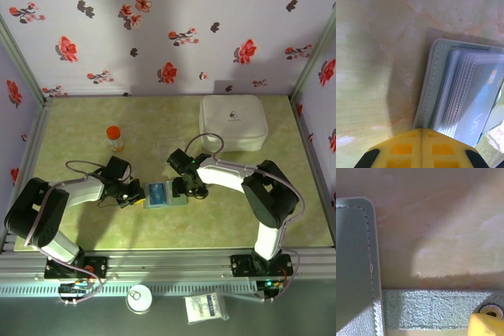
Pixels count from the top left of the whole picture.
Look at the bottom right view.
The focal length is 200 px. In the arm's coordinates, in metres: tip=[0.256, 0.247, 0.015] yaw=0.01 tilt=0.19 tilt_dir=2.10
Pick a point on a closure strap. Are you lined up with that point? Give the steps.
Closure strap: at (435, 309)
Where the gripper would land: (400, 320)
Error right in the image ~ 0.017 m
Error up in the image ~ 0.006 m
Image right, in the arm's axes = (cos(yaw), sin(yaw)) = (cos(0.01), sin(0.01)) = (1.000, 0.010)
Image up, in the arm's axes = (-sin(yaw), cos(yaw)) = (-0.010, 1.000)
Move = error right * image right + error up * image up = 0.017 * (1.000, 0.010) + 0.006 * (-0.010, 1.000) = (0.017, 0.006) m
Goal = tip + move = (0.256, 0.247) + (0.017, 0.006) = (0.273, 0.253) m
Distance to move = sqrt(0.017**2 + 0.006**2) = 0.018 m
Lined up (within 0.02 m)? 0.018 < 0.02, so yes
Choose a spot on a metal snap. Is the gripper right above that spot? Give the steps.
Metal snap: at (494, 310)
Where the gripper would land: (400, 320)
Error right in the image ~ 0.044 m
Error up in the image ~ 0.008 m
Image right, in the arm's axes = (cos(yaw), sin(yaw)) = (cos(0.01), sin(0.01)) = (1.000, 0.010)
Image up, in the arm's axes = (-sin(yaw), cos(yaw)) = (-0.010, 1.000)
Move = error right * image right + error up * image up = 0.044 * (1.000, 0.010) + 0.008 * (-0.010, 1.000) = (0.044, 0.008) m
Goal = tip + move = (0.256, 0.247) + (0.044, 0.008) = (0.300, 0.255) m
Distance to move = sqrt(0.044**2 + 0.008**2) = 0.045 m
Lined up (within 0.02 m)? 0.045 >= 0.02, so no
